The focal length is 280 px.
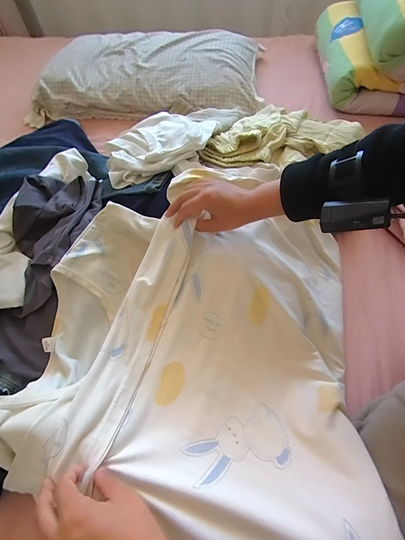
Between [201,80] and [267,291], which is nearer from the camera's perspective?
[267,291]

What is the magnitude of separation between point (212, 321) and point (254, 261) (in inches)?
4.46

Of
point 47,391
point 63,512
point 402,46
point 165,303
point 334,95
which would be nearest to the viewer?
point 63,512

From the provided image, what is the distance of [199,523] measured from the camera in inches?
10.82

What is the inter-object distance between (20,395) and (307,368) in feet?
1.270

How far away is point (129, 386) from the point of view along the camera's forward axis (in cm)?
37.7

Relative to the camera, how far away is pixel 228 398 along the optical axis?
0.384m

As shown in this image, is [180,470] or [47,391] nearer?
[180,470]

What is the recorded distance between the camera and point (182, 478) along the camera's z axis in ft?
1.027

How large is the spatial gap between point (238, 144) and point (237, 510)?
1.823 ft

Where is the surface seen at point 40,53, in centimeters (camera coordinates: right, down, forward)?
(-77.3, -103.6, 132.8)

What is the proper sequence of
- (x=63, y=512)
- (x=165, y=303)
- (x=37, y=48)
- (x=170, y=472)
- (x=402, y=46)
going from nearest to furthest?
(x=63, y=512) < (x=170, y=472) < (x=165, y=303) < (x=402, y=46) < (x=37, y=48)

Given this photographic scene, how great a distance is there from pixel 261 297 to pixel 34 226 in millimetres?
412

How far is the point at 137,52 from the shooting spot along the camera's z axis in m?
0.863

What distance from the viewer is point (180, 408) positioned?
1.215 feet

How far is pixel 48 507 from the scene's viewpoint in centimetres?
26.2

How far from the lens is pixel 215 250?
1.450 feet

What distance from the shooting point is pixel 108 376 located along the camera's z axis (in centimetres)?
37.4

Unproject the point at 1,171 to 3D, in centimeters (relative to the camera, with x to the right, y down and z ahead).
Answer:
(-42.7, -21.0, 59.0)

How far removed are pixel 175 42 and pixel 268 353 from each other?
1.012m

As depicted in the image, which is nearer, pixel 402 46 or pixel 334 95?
pixel 402 46

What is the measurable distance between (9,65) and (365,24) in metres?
1.515

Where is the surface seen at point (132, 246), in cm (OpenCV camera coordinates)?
(-12.2, -4.0, 48.2)
